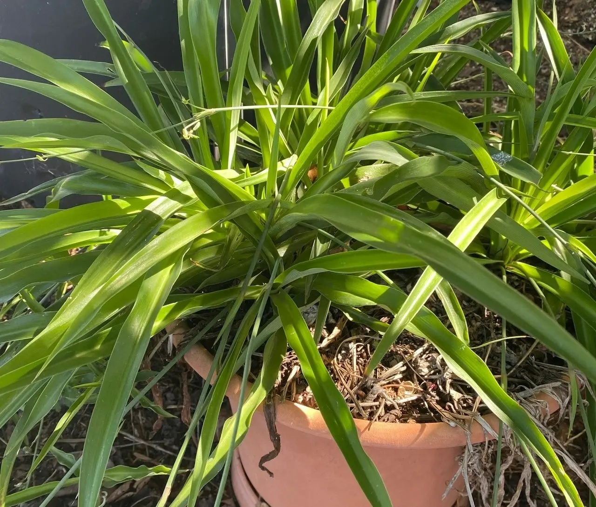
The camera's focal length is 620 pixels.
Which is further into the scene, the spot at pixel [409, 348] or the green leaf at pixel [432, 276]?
spot at pixel [409, 348]
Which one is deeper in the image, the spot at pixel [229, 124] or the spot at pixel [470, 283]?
spot at pixel [229, 124]
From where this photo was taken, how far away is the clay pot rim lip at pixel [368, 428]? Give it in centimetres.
50.4
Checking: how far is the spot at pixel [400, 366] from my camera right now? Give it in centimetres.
55.4
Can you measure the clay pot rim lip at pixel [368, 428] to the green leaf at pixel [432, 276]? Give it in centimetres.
15.2
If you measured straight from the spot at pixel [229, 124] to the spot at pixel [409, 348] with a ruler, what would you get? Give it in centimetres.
26.3
